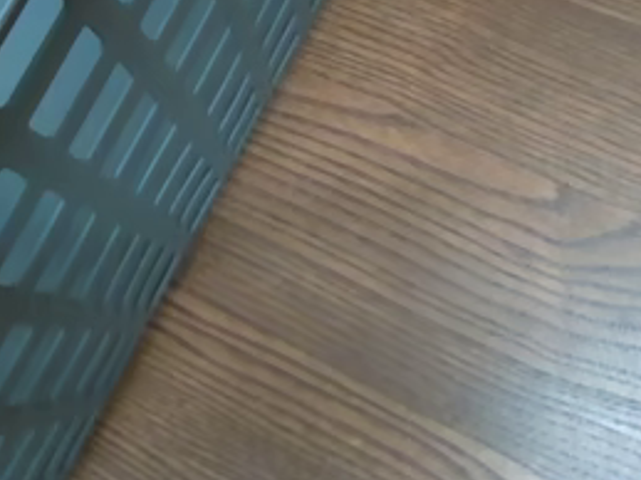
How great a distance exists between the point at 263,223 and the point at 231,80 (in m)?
0.101

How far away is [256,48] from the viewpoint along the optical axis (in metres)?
0.312

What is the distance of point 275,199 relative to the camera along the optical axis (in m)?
0.388

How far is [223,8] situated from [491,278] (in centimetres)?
18.3

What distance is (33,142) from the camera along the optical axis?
184mm

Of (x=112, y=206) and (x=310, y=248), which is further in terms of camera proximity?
(x=310, y=248)

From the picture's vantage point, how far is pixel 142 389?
382 millimetres

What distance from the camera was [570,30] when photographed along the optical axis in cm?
38.3

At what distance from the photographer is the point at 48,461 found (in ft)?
1.047

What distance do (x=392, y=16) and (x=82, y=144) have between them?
0.747ft

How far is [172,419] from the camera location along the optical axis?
378mm

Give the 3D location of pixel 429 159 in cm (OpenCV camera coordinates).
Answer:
(5.2, -3.8, 38.2)

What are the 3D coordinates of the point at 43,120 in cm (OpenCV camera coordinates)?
(-6.4, -2.8, 18.4)

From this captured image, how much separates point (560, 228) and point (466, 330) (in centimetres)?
6.4

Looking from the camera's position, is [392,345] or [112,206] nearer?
[112,206]

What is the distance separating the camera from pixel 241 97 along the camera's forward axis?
0.324 metres

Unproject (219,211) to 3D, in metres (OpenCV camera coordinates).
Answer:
(-0.049, -0.014, 0.391)

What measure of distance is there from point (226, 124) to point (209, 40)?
0.070m

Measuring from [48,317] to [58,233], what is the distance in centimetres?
3.7

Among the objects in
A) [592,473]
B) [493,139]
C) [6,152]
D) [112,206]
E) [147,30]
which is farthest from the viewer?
[493,139]

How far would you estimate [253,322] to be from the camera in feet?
1.247

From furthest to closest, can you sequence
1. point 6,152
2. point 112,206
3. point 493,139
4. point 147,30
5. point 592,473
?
point 493,139 → point 592,473 → point 112,206 → point 147,30 → point 6,152

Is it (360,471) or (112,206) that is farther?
(360,471)
